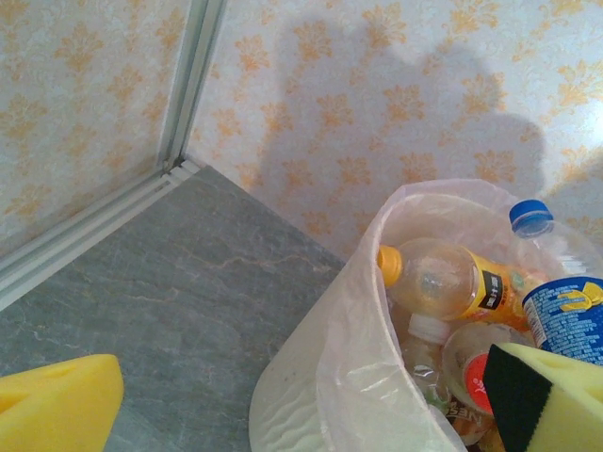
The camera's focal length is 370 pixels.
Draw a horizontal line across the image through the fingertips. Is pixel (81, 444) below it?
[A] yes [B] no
A

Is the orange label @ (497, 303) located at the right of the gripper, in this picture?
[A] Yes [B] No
A

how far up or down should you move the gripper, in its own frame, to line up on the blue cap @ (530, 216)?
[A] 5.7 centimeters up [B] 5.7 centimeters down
B

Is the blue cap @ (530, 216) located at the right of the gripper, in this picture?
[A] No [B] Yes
B

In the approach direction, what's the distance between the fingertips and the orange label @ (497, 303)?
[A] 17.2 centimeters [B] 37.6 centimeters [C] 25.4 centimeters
A

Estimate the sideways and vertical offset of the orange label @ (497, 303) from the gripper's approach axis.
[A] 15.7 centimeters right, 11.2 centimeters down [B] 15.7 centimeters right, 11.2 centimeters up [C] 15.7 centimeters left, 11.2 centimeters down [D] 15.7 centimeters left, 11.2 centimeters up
A

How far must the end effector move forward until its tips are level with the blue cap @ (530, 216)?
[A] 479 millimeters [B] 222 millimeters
B

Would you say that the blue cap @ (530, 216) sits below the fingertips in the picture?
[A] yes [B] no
B

